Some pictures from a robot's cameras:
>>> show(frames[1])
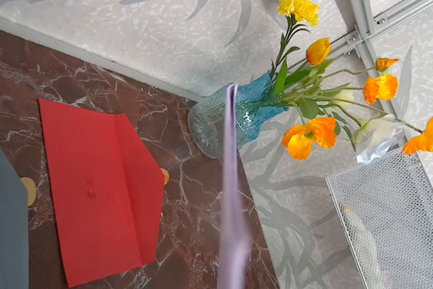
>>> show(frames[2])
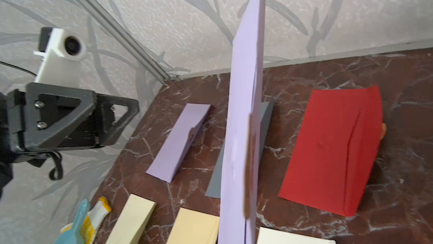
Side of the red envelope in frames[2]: right.
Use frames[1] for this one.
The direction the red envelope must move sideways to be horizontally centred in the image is right.
